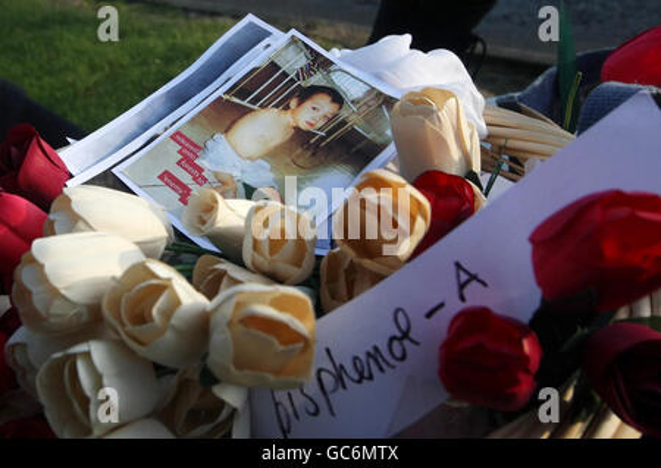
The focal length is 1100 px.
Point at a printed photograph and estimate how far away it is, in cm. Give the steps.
Position in the image: (272, 134)
Opposite edges: (122, 178), (392, 99)
Size in pixels = sqrt((392 - 122)^2 + (178 - 99)^2) = 281 px
True size: about 15.0 cm
Depth = focal length * true size / size in pixels = 1100 * 15.0 / 281 = 58.7 cm
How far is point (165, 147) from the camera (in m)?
0.584
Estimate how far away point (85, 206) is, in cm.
45.1
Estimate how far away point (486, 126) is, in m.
0.579
